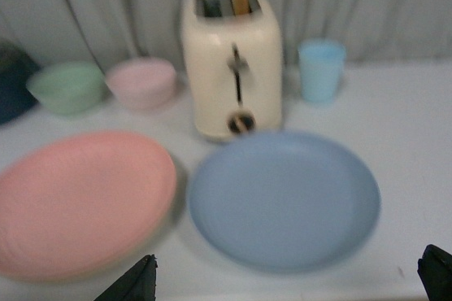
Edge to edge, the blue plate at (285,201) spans 223mm.
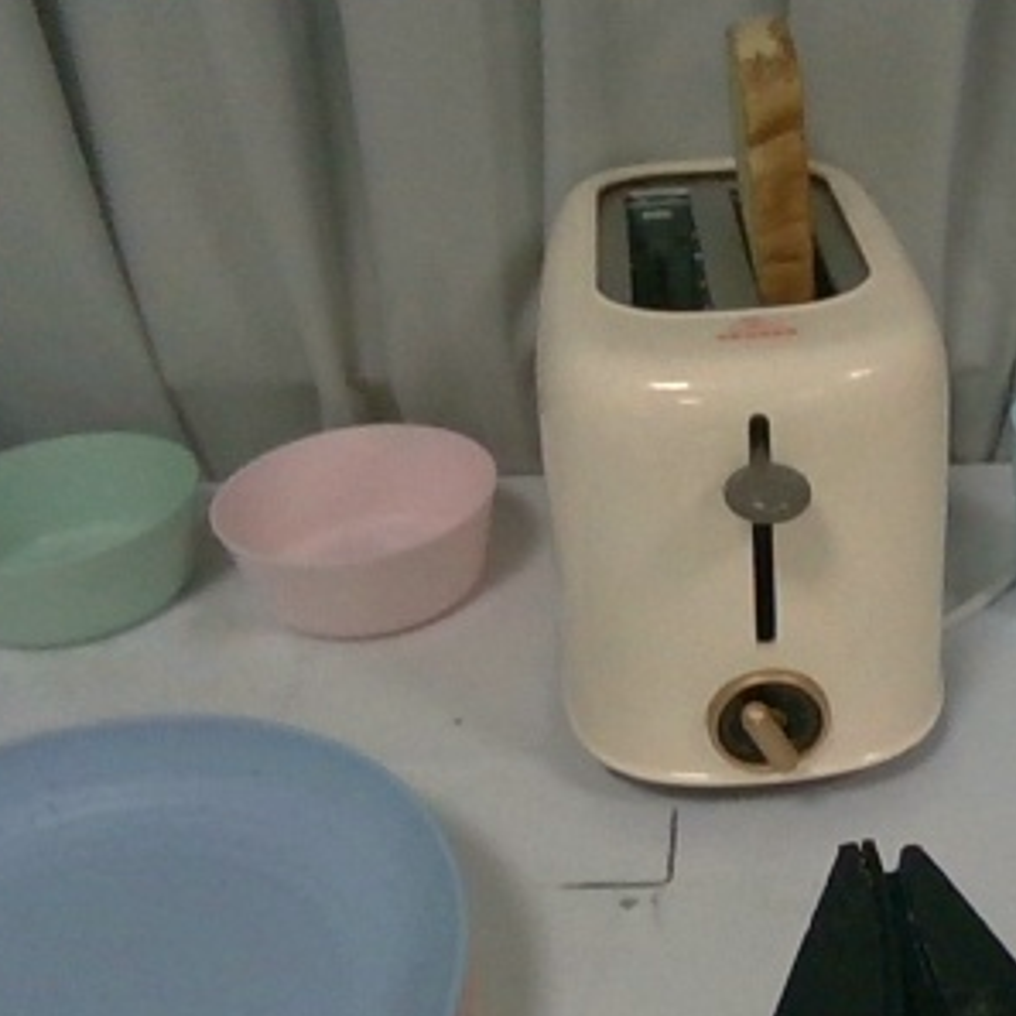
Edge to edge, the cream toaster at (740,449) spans 125mm.
